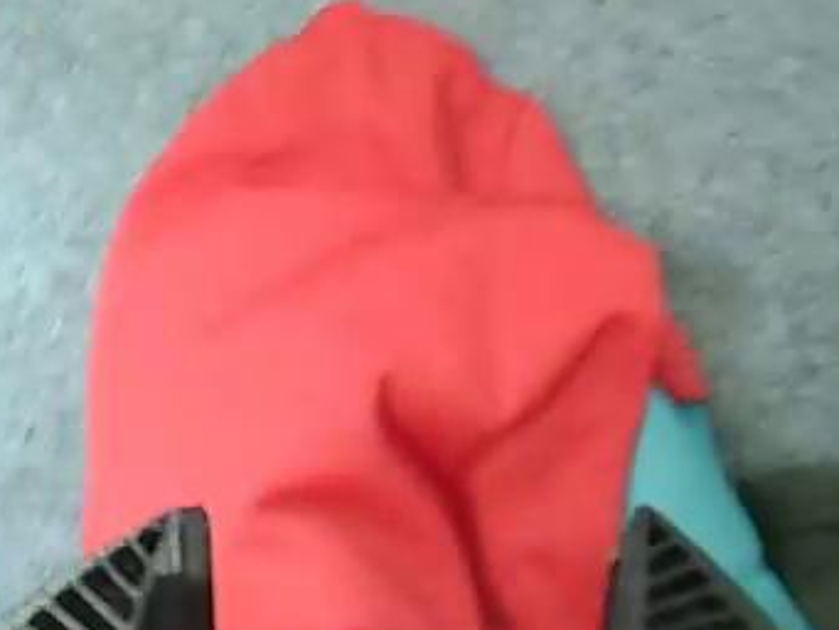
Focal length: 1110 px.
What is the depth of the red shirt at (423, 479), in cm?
28.4
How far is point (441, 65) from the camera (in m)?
0.360
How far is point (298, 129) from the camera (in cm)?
35.9
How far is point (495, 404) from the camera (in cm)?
26.0
